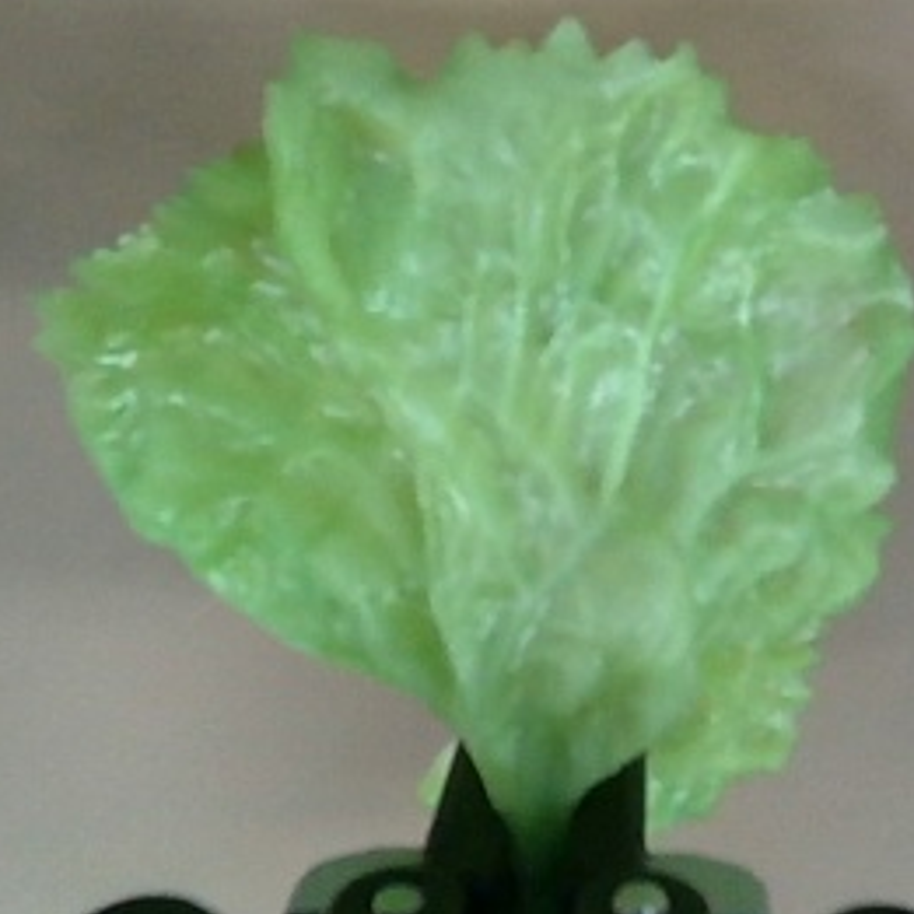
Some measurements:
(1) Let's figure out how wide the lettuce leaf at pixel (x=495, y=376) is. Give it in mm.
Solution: Approximately 85 millimeters.
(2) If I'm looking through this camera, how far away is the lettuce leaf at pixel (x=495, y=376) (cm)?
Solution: 14.2 centimeters.
